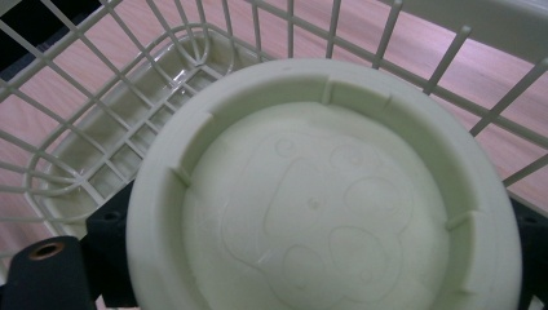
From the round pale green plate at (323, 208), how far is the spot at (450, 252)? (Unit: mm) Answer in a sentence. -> That's roughly 32 mm.
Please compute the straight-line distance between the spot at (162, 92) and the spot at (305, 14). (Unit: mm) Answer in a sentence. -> That's roughly 178 mm.
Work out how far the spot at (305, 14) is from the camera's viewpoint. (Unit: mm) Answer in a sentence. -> I'd say 311 mm.
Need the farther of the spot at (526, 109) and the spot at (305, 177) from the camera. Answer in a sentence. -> The spot at (526, 109) is further away.
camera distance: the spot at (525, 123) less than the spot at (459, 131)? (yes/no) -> No
